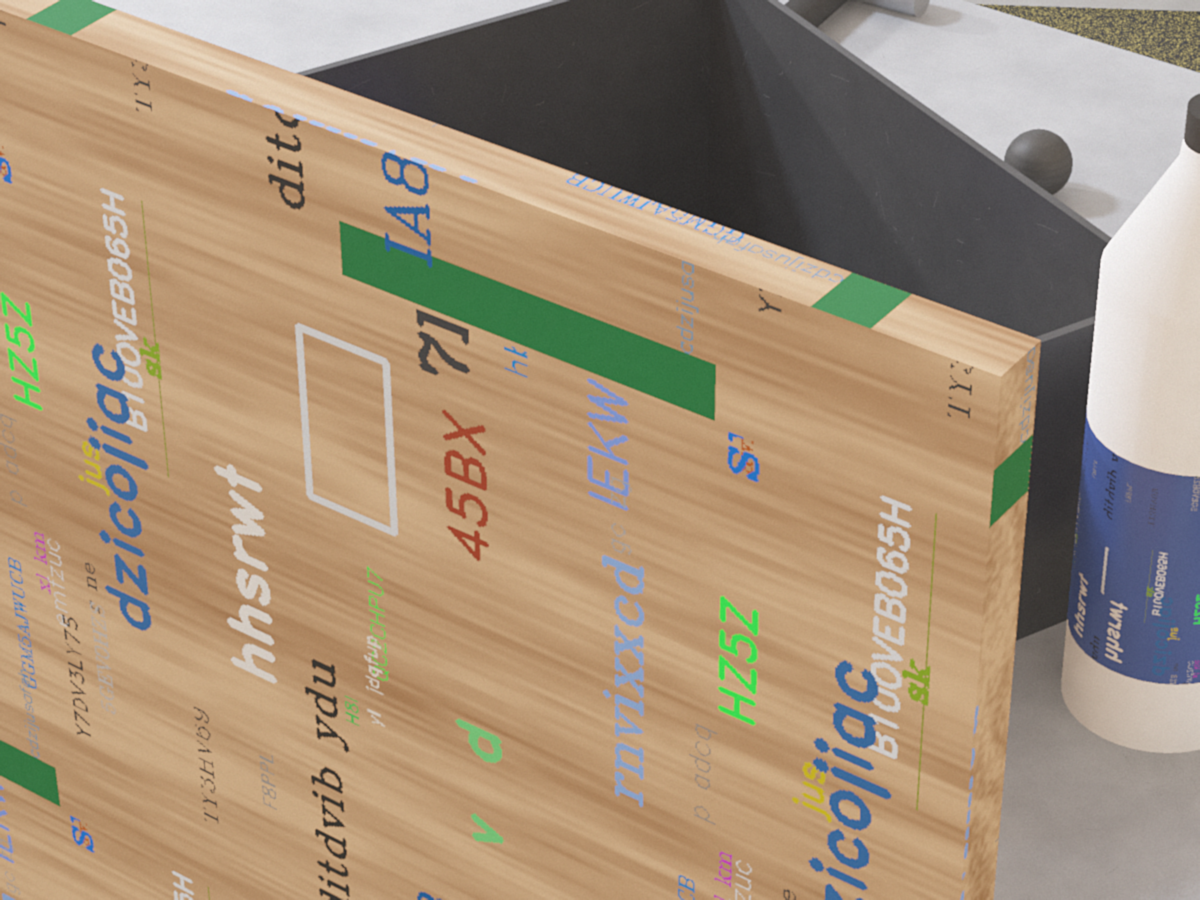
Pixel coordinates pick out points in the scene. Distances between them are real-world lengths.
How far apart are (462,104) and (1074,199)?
0.385m

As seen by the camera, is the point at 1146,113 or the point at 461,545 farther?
the point at 1146,113

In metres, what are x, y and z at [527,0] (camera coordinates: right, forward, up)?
(-0.046, 2.137, 0.287)

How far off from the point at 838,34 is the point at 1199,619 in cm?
71.0

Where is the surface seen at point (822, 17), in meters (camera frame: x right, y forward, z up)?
(0.139, 2.087, 0.270)

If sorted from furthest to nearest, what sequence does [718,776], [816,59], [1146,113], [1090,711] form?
[1146,113]
[816,59]
[1090,711]
[718,776]

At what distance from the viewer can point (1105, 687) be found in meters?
1.519

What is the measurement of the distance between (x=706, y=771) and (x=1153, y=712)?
1.950 feet

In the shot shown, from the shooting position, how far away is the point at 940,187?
1677 millimetres

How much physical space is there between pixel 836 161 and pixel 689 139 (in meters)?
0.131

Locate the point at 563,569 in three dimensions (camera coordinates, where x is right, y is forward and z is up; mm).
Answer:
(-10, 957, -34)

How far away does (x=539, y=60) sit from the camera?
1779 mm

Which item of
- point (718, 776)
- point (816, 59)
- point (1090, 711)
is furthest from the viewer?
point (816, 59)

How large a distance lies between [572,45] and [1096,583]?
465 millimetres

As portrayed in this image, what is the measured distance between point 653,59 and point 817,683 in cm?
94.6

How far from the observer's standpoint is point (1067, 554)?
5.190ft

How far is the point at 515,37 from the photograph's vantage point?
176.3cm

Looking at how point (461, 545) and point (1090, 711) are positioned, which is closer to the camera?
point (461, 545)

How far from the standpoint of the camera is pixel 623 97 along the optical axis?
5.981 feet

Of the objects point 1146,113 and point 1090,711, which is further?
point 1146,113

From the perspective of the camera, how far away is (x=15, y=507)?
1.106 meters

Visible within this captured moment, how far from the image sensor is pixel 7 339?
106.3 centimetres

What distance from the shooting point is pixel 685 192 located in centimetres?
188.2
